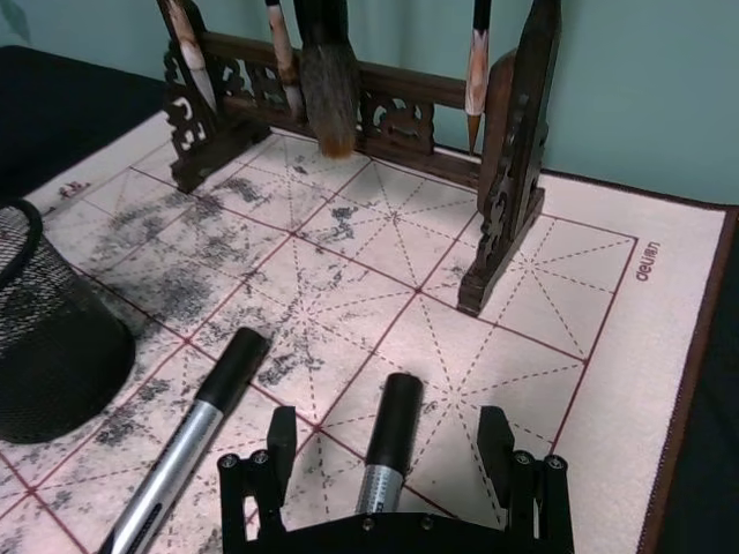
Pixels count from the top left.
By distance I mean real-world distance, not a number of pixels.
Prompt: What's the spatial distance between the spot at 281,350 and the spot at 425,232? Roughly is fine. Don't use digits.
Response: Twelve centimetres.

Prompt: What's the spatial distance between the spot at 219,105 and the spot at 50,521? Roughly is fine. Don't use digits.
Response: Twenty-seven centimetres.

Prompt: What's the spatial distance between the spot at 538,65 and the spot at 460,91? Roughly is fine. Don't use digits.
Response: Four centimetres.

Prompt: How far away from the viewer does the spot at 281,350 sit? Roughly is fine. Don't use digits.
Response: Twenty-six centimetres.

